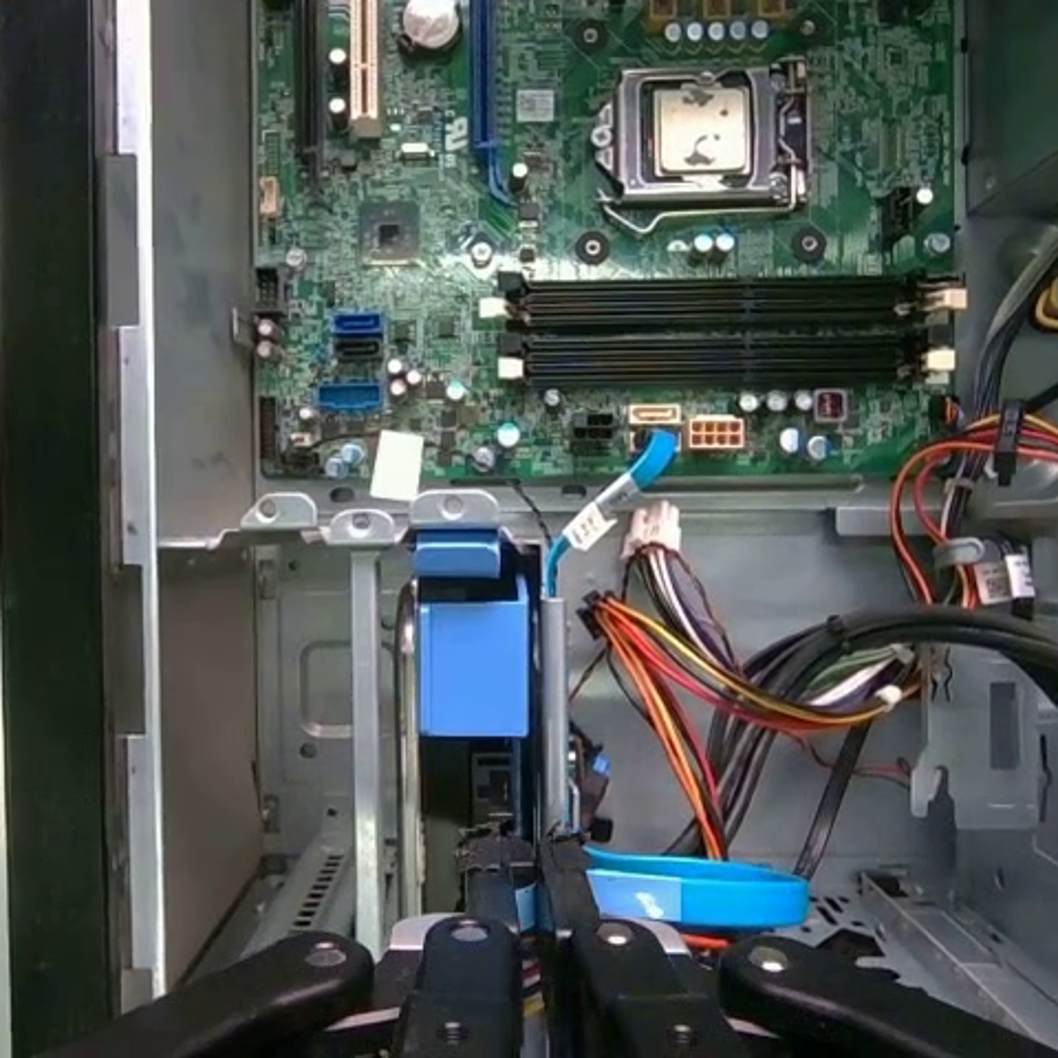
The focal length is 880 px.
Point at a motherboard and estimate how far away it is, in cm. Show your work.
Position in the image: (563, 230)
Edges: (256, 240), (953, 240)
Size in pixels = 953 - 256 = 697 px
Real size ≈ 24.8 cm
Distance from the camera = focal length * real size / size in pixels = 880 * 24.8 / 697 = 31.3 cm
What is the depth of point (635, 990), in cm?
9.8
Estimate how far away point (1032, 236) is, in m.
0.312
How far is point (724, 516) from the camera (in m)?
0.320
